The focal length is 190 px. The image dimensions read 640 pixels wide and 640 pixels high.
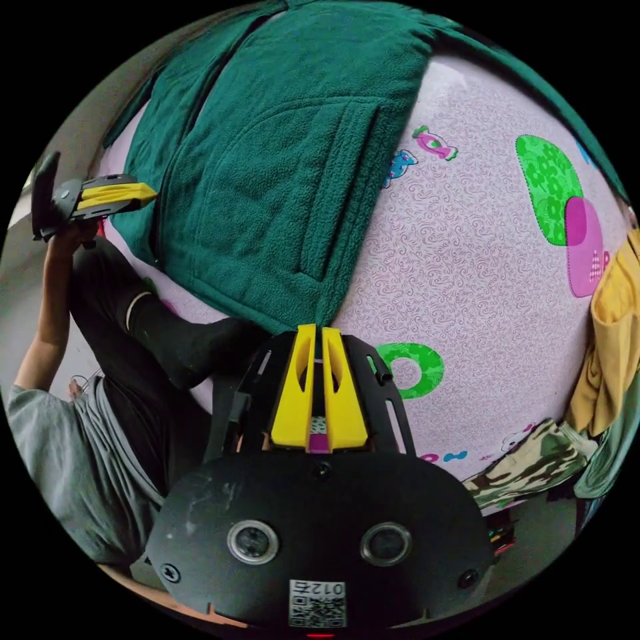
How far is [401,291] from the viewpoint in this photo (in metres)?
0.128

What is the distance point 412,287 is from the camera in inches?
4.91

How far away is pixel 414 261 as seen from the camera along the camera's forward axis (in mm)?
117

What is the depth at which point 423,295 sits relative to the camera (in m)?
0.125
